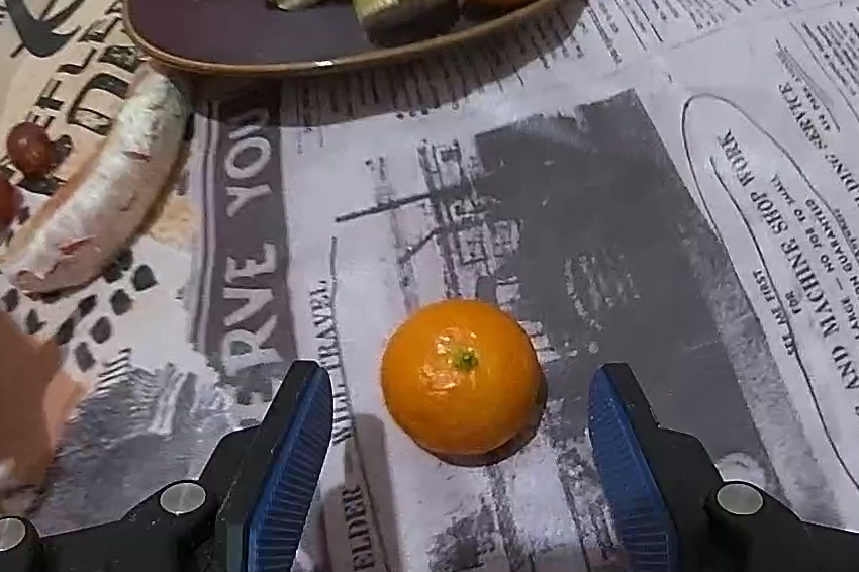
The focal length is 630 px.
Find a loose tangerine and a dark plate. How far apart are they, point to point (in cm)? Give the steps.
Loose tangerine: at (460, 378), depth ~ 12.2 cm
Dark plate: at (271, 43), depth ~ 20.9 cm
Offset across the image ~ 11.6 cm
Depth offset = 20.9 - 12.2 = 8.7 cm
Distance = sqrt(offset across the image**2 + depth offset**2) = sqrt(11.6**2 + 8.7**2) = 14.5 cm
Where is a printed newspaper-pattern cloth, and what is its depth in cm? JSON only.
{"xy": [827, 186], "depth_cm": 15.6}
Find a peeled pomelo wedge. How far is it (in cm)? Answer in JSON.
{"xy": [109, 186], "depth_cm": 16.7}
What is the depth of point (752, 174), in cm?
16.3
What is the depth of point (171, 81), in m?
0.20
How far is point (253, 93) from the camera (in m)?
0.21
